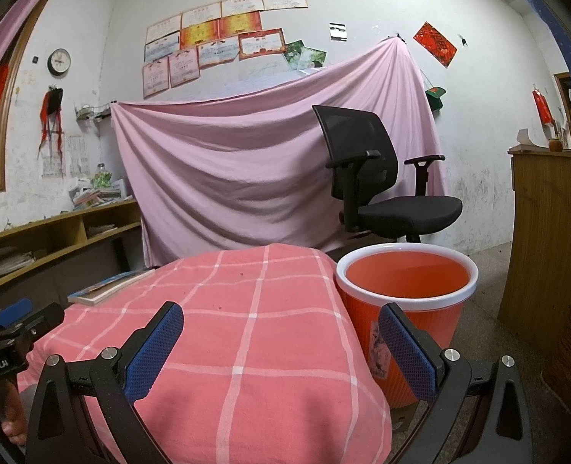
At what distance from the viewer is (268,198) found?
1.204 meters

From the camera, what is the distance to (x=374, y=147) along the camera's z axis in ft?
3.411

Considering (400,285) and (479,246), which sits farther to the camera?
(479,246)

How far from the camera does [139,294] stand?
351mm

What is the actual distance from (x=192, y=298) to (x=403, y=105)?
1.416 metres

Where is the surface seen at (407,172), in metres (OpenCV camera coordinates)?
(0.689, -0.337, 1.165)

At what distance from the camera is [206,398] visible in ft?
0.469

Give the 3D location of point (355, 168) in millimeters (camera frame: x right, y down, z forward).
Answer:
(239, -215, 754)

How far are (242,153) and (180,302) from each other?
101.2 centimetres

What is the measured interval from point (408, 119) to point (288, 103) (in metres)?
0.697

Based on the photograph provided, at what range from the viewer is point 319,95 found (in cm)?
111.7

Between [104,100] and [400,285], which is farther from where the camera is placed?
[104,100]

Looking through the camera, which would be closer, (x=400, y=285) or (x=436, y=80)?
(x=400, y=285)

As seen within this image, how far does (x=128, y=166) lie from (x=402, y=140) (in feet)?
5.138

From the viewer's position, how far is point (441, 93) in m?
1.017

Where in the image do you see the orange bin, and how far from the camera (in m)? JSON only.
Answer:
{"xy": [406, 286], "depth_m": 0.481}

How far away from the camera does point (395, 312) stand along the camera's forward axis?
0.091 meters

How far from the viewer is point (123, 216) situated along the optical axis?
1.111 metres
